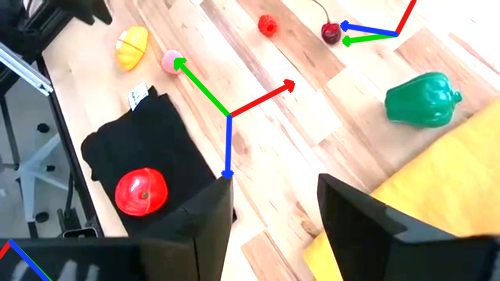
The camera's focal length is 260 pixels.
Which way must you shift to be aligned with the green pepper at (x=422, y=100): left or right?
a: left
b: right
b
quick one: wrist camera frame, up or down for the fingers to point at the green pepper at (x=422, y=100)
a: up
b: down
a
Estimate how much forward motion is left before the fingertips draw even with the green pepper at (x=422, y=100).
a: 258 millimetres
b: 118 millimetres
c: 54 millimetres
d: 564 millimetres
b
